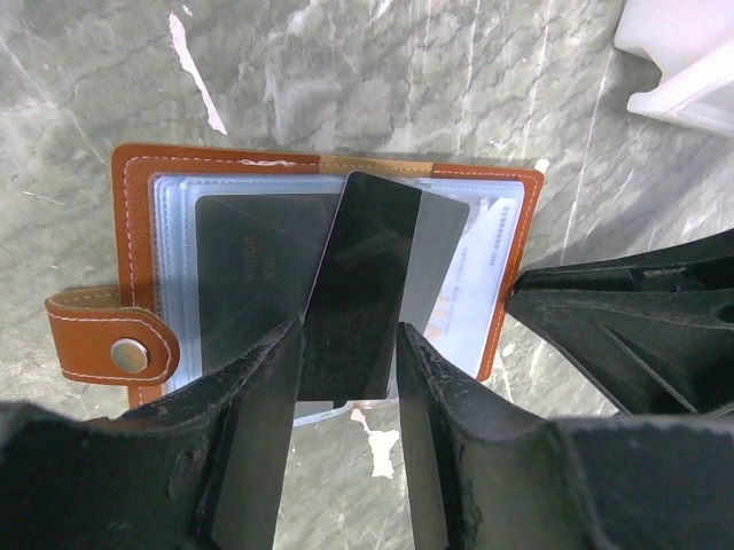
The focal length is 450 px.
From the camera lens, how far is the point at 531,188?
18.7 centimetres

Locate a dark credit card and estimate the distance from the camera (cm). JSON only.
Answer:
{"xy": [374, 264], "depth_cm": 16.0}

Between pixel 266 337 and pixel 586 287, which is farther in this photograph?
pixel 586 287

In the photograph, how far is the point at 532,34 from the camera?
16.3 cm

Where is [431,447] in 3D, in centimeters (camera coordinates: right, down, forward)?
(1.0, 2.6, 6.8)

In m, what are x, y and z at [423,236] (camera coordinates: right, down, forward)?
(0.021, -0.015, 0.166)

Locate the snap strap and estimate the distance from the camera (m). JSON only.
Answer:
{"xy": [115, 344], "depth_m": 0.113}

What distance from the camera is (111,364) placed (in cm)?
11.6

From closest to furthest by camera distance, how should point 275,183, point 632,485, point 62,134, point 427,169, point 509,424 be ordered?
1. point 632,485
2. point 509,424
3. point 62,134
4. point 275,183
5. point 427,169

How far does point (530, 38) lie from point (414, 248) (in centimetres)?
8.8

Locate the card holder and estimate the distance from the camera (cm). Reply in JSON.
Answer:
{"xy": [132, 182], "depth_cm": 11.8}

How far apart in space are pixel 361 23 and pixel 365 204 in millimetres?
54

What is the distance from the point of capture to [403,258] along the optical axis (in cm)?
16.5

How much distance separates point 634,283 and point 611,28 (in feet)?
0.341

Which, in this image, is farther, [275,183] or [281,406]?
[275,183]

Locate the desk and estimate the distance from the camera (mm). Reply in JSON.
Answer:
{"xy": [401, 69], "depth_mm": 145}

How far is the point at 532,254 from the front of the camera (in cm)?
21.2

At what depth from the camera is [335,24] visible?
0.130 meters

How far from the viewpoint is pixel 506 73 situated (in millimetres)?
165

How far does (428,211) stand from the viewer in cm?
16.3

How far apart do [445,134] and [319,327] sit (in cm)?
8.3
